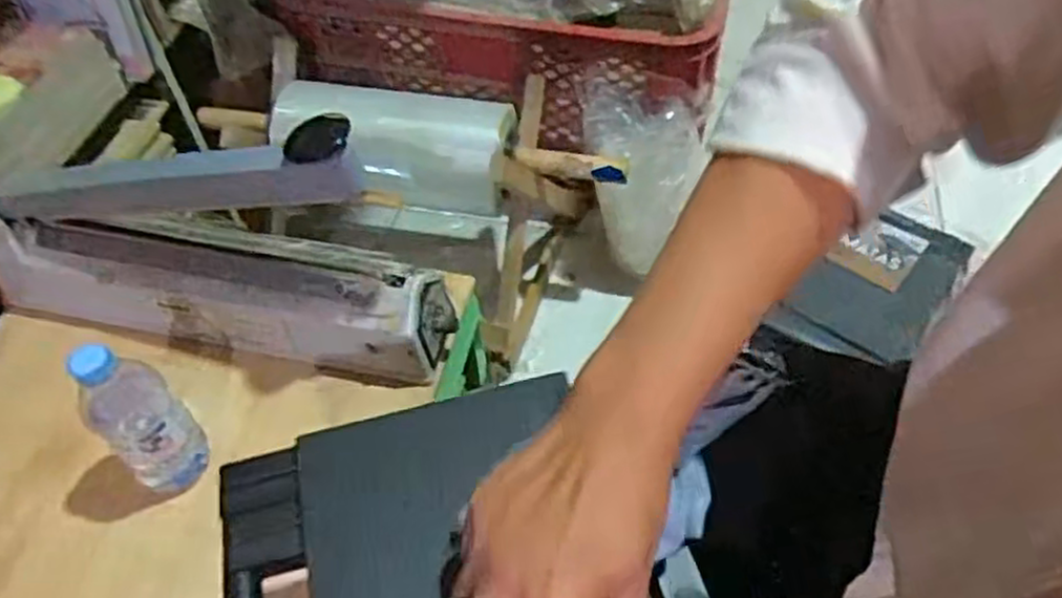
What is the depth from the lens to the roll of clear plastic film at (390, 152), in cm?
91.8
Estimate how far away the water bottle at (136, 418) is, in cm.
53.0
